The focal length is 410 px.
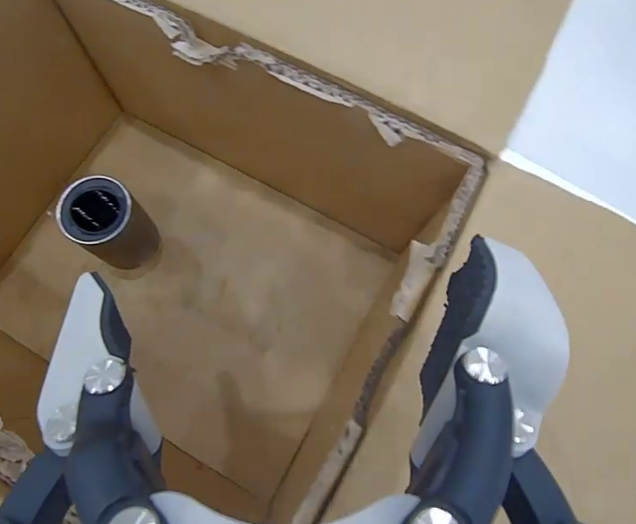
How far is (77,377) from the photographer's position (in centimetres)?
8.5

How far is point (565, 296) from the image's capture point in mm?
176

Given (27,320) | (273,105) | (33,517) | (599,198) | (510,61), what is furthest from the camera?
(599,198)

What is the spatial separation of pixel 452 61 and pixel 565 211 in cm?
9.1

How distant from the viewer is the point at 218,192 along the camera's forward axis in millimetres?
351

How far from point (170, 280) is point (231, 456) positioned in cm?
14.4

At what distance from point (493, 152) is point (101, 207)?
257 millimetres

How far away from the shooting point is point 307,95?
216mm

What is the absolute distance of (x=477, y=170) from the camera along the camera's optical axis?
199mm

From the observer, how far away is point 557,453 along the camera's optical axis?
156 mm

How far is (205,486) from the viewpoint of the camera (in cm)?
25.9

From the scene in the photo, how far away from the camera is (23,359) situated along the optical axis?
279 mm

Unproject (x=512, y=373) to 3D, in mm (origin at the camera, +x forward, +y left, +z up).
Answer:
(81, -38, -22)

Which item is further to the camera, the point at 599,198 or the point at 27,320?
the point at 599,198

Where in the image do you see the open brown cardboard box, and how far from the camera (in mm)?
(299,107), 229 mm

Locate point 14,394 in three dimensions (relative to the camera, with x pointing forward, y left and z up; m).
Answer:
(0.221, 0.177, -0.077)

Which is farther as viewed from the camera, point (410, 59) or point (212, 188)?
point (212, 188)
